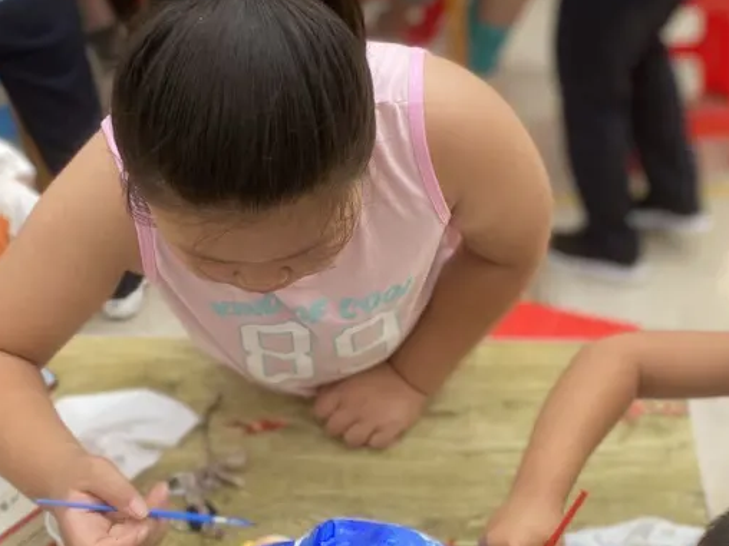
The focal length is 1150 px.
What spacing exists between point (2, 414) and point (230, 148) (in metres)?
0.48

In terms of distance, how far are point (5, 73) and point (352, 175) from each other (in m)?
1.71

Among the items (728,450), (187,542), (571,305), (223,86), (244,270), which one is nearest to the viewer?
(223,86)

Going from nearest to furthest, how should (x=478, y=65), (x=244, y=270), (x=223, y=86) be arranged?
(x=223, y=86), (x=244, y=270), (x=478, y=65)

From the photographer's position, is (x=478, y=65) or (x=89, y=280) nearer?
(x=89, y=280)

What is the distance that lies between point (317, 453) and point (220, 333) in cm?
19

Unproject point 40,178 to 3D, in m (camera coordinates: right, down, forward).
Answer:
(-0.77, -0.22, 2.69)

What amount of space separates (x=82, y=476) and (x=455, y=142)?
0.50 m

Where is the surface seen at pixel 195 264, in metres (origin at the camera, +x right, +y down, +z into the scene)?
(-0.16, -0.01, 1.06)

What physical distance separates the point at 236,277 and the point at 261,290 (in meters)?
0.05

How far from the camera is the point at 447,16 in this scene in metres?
3.17

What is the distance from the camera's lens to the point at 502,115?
1.19 meters

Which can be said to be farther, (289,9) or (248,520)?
(248,520)

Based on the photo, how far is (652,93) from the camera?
2.88m

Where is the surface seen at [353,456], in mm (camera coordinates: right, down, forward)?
(-14, 215, 1365)

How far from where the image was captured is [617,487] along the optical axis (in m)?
1.33

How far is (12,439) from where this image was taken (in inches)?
46.5

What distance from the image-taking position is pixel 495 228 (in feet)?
4.20

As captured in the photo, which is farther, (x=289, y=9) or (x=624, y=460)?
(x=624, y=460)

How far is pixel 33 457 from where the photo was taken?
1.17 m

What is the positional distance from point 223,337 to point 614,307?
177cm

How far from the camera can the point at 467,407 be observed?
4.71 feet

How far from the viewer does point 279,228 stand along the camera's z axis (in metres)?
0.97
